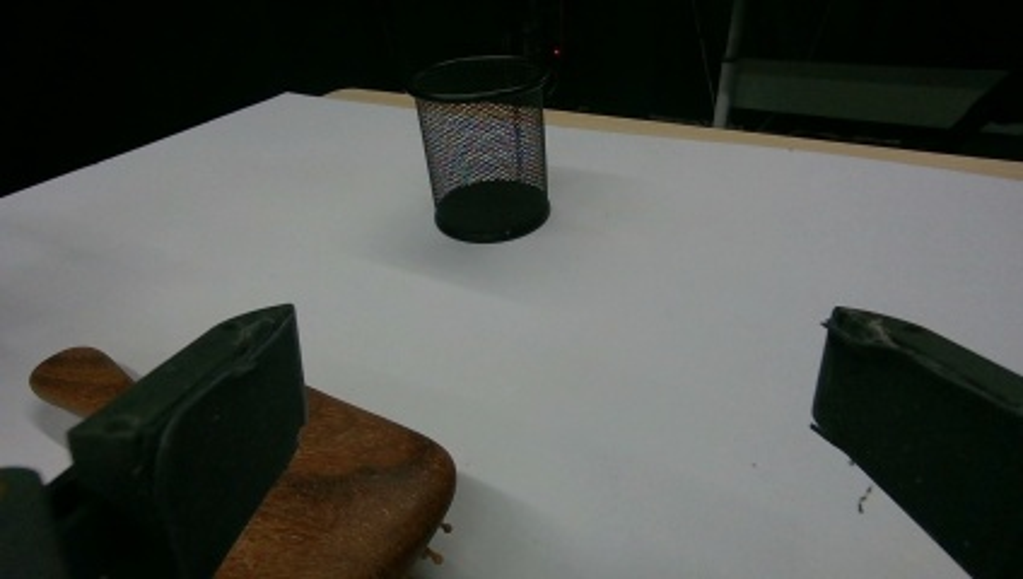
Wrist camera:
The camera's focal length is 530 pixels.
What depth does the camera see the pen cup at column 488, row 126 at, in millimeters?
301
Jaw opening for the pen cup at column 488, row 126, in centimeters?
7.4
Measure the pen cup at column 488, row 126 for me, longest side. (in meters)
0.124
